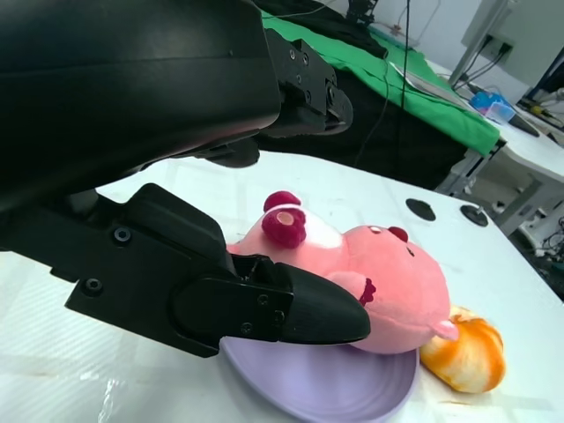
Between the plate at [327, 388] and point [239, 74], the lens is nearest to point [239, 74].
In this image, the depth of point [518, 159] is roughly 0.976 metres.
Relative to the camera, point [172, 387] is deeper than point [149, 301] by 0.156 metres.
